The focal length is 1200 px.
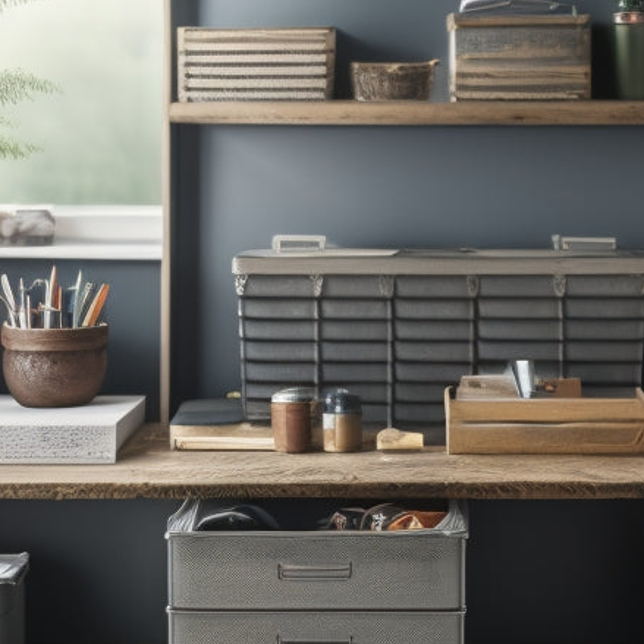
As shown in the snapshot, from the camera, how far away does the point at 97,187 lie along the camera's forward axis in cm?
316

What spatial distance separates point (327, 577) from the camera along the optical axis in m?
2.45

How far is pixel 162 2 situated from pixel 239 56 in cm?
48

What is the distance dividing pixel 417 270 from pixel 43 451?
894mm

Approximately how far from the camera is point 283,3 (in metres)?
2.91

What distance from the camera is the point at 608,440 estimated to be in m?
2.58

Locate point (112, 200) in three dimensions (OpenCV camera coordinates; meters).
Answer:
(-0.55, -0.32, 3.17)

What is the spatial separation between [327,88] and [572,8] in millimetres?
597

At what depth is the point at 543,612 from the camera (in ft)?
9.92

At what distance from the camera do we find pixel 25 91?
3035mm

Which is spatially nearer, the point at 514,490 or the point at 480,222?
the point at 514,490

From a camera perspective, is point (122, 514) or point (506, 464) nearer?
point (506, 464)

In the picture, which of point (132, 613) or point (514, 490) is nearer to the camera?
point (514, 490)

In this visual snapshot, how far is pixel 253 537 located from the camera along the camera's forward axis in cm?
245

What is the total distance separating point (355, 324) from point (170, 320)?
0.47m

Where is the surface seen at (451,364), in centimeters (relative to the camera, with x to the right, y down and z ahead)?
(29, 10, 273)

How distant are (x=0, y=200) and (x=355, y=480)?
4.50 feet

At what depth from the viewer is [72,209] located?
3.16m

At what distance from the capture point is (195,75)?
271 centimetres

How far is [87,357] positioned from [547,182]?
118 centimetres

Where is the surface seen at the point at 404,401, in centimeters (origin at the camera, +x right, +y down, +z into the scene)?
(19, 18, 275)
